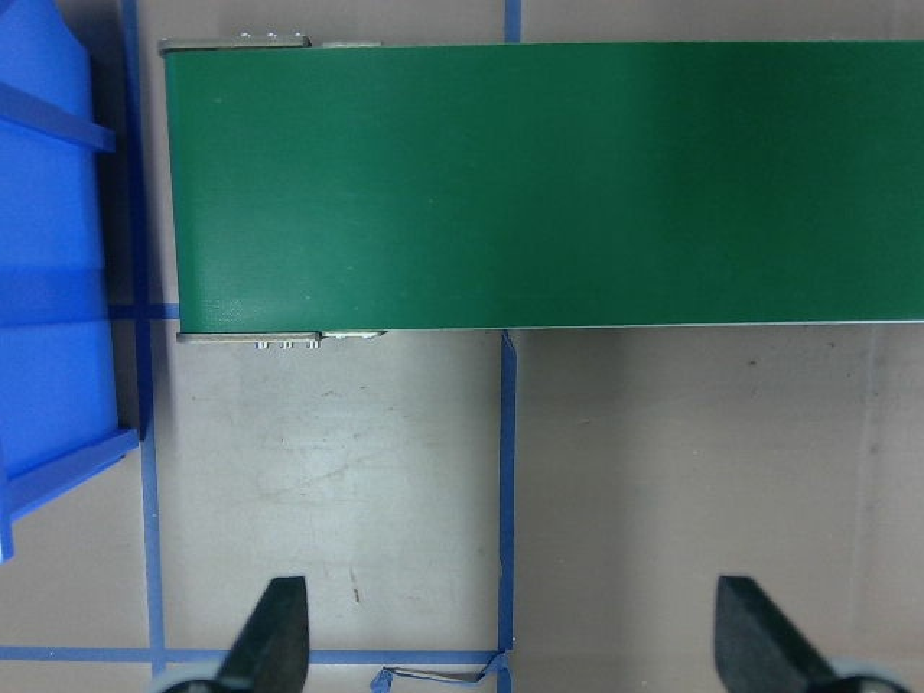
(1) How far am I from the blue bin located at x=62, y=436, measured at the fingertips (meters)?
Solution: Approximately 0.32 m.
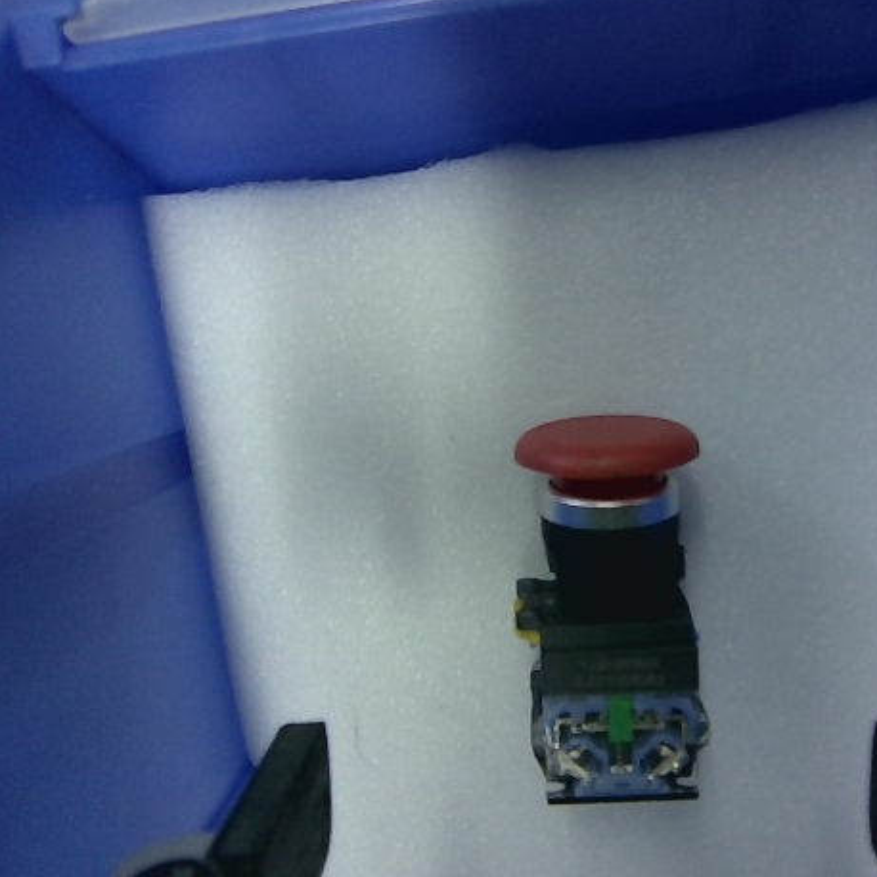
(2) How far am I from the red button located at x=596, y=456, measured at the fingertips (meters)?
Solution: Approximately 0.05 m.
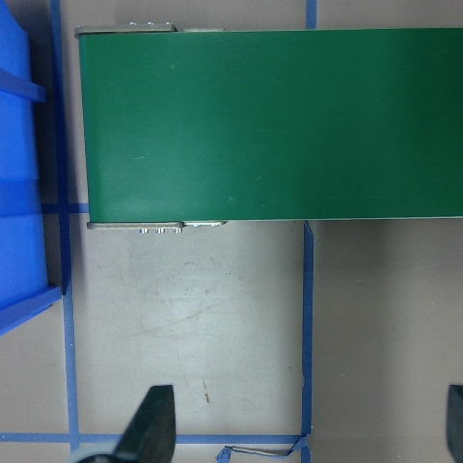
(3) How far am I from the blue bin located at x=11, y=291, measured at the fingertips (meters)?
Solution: Approximately 0.32 m.
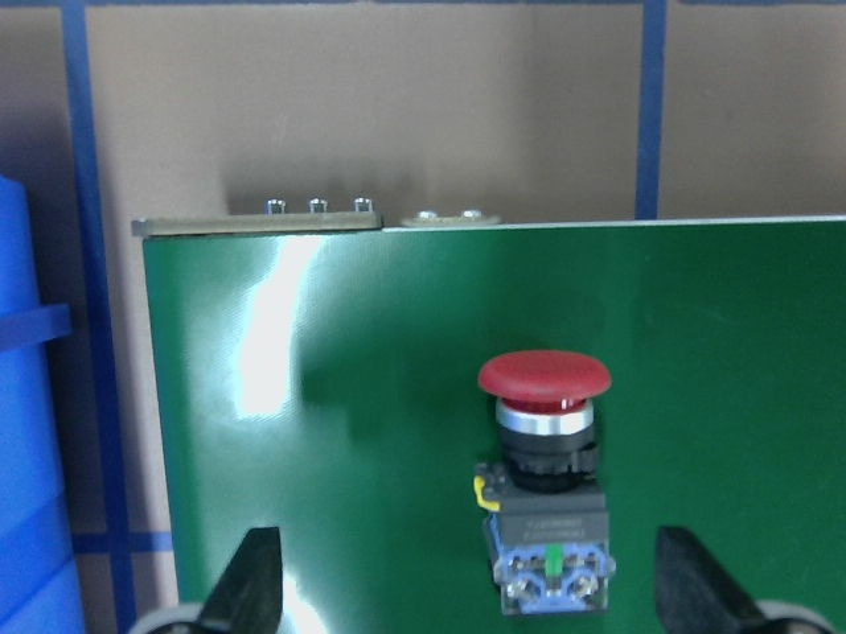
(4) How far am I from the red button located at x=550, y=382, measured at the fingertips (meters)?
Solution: Approximately 0.05 m.
